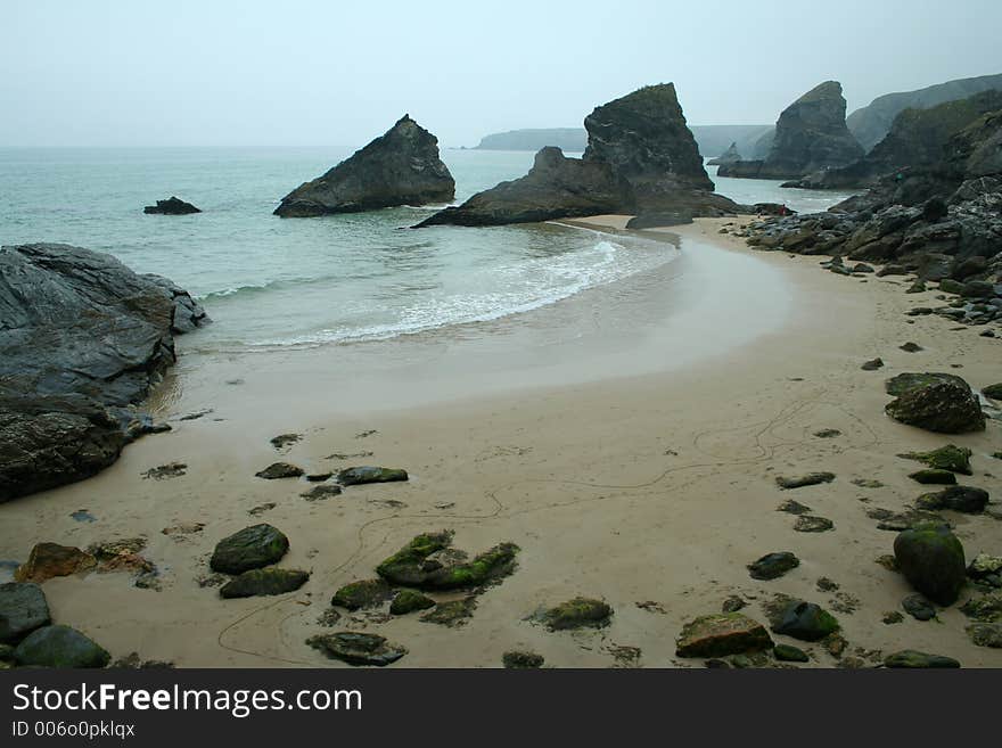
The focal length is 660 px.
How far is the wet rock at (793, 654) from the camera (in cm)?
423.8
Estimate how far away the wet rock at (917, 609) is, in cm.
474.2
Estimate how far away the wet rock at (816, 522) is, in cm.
601.2
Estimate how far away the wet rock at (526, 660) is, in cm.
430.1
